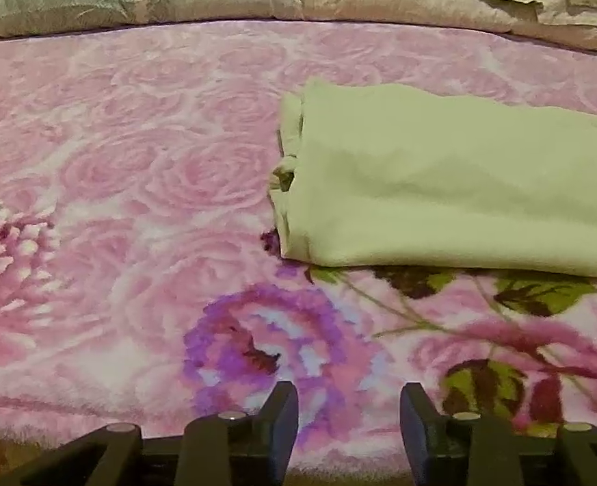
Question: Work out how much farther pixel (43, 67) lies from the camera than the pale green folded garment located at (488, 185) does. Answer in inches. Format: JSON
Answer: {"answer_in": 12.6}

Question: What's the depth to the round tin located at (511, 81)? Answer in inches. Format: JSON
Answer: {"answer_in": null}

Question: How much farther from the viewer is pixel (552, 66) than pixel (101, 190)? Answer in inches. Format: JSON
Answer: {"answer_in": 10.0}

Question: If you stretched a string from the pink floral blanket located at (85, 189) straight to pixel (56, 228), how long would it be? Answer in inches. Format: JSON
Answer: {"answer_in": 2.4}

